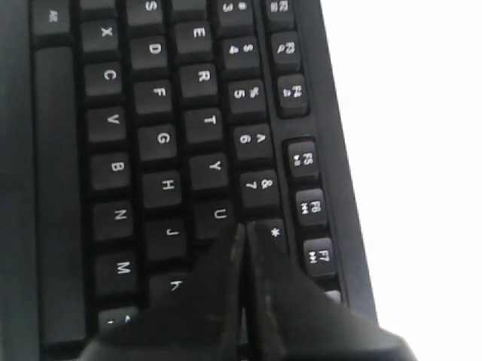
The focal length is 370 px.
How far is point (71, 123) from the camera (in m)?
0.15
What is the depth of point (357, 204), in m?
0.15
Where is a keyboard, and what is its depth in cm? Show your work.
Location: (183, 122)
Endpoints: (21, 180), (350, 180)
Size in the image = 350 − 21 = 329 px
Real size ≈ 13.1 cm
Depth = focal length × real size / size in the image = 370 × 13.1 / 329 = 14.7 cm
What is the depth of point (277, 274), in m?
0.08
